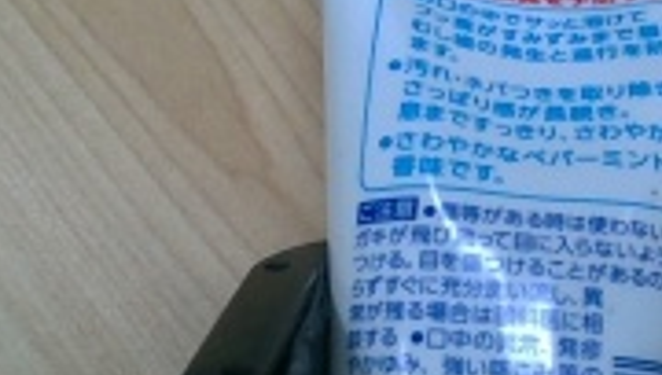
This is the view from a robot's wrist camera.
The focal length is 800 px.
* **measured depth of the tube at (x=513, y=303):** 3 in.
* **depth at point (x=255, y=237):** 5 in.
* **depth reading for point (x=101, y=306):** 5 in.
